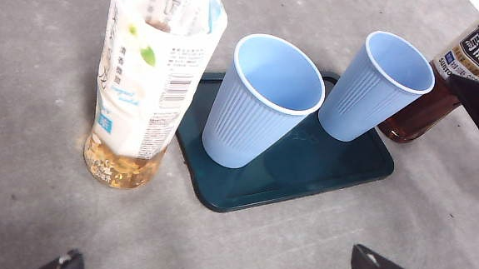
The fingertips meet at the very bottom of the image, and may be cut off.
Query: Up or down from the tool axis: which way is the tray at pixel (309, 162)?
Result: down
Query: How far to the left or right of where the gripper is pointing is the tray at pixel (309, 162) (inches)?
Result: right: 4.1
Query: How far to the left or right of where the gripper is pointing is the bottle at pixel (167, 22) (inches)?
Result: left: 1.2
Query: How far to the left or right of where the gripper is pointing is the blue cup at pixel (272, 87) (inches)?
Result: right: 2.1
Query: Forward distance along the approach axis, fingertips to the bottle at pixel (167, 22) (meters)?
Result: 0.119
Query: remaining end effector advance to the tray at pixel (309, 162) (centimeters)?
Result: 30.8
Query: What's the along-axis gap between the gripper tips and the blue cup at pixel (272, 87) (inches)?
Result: 10.6
